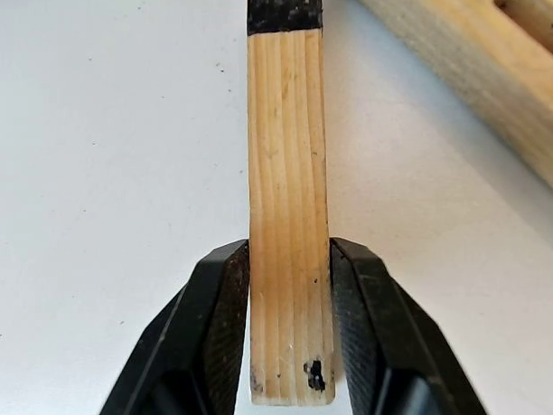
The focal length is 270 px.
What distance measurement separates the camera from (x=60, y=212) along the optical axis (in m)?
0.127

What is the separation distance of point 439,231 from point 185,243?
101mm

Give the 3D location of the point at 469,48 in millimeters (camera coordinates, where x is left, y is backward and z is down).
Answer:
(-60, -88, -49)

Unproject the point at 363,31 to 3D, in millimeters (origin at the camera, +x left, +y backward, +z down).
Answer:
(-36, -119, -73)

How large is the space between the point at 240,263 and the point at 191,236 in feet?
0.138

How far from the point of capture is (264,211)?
0.093 metres

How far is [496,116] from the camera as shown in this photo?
96 mm

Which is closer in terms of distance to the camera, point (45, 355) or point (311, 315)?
point (311, 315)

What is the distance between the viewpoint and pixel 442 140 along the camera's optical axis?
10.8 centimetres

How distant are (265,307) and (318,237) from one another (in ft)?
0.096

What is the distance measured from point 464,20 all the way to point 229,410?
13.1 centimetres

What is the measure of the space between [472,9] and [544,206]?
0.072 meters

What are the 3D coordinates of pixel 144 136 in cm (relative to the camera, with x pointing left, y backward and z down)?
(5.9, -12.7, -3.1)

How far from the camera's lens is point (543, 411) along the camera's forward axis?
0.086 metres

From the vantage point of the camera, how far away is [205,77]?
12.7 centimetres

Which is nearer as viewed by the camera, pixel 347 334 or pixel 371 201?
pixel 347 334

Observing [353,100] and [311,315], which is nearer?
[311,315]

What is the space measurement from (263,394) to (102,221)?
98mm

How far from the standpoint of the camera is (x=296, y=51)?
10.0cm

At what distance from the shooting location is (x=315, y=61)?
9.9cm

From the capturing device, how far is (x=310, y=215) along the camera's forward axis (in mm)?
91
